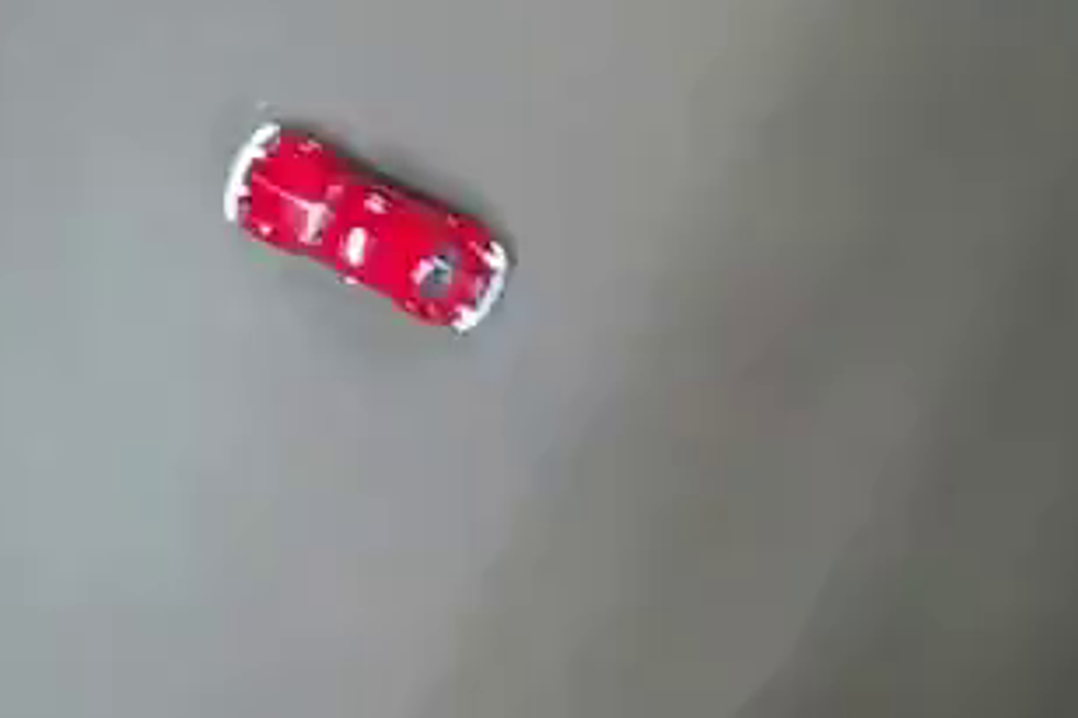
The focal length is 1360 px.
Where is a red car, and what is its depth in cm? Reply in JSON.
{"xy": [299, 190], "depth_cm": 54.9}
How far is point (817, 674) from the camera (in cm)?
61.3
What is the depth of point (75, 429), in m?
0.590
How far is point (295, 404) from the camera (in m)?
0.589
